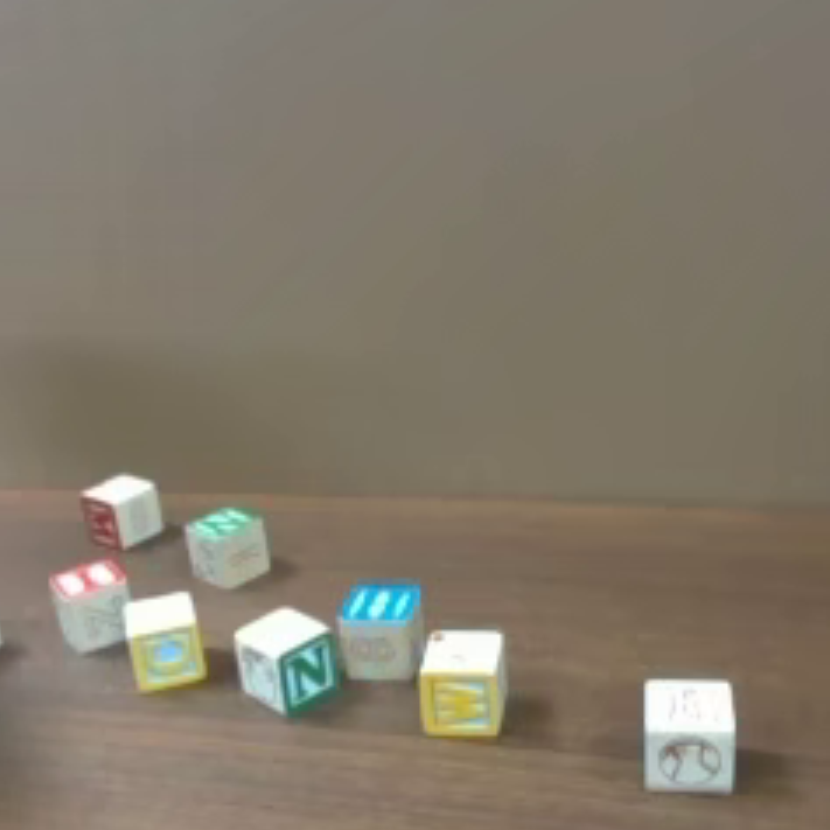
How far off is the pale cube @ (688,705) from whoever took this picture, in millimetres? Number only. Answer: 398
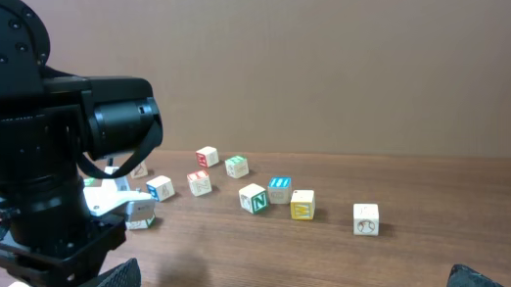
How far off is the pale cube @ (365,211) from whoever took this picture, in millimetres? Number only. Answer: 398
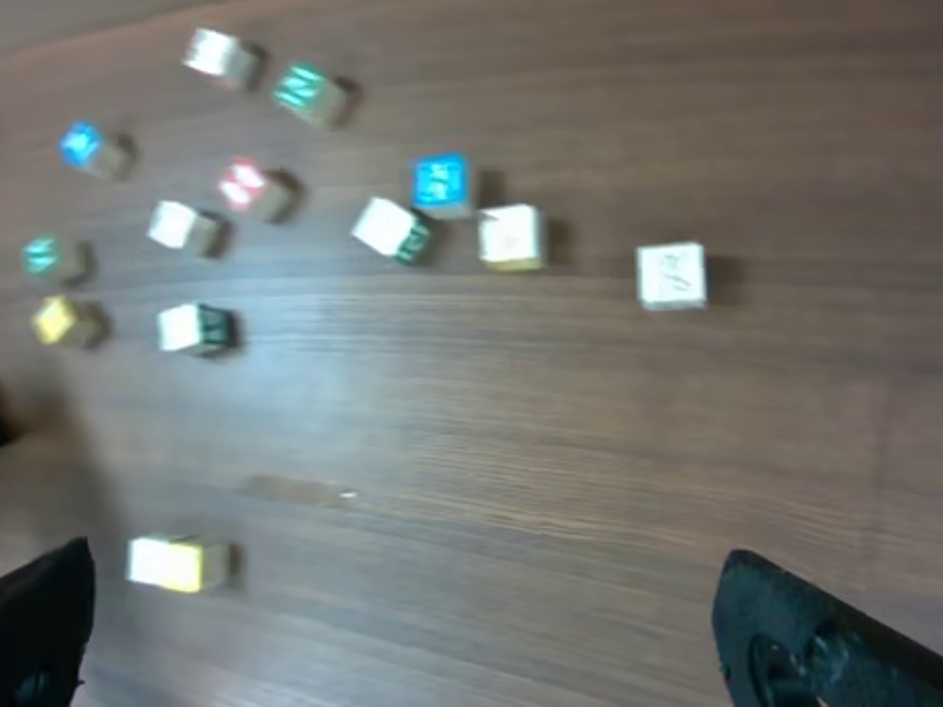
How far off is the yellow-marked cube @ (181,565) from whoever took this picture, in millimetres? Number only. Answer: 443
